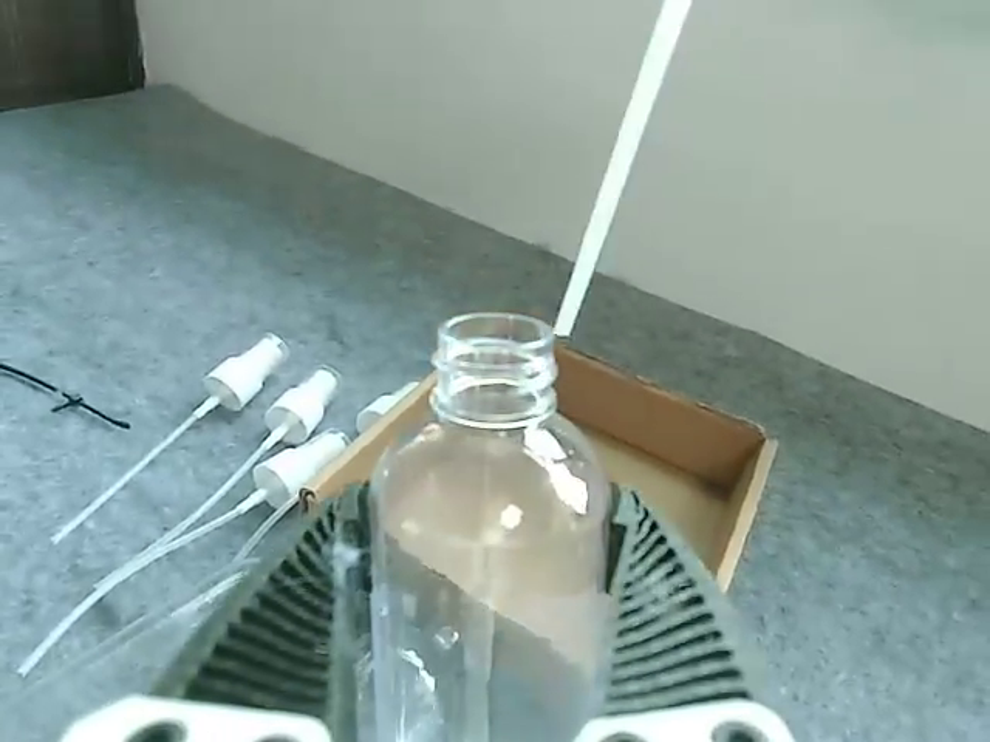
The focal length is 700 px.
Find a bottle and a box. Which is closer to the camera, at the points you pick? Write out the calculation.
Bottle: pixel (492, 606), depth ≈ 10.4 cm
Box: pixel (696, 462), depth ≈ 35.4 cm
Compare the depths: 10.4 < 35.4
Answer: bottle
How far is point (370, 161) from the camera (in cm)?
58.6
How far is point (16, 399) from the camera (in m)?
0.33
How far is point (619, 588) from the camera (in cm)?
9.8
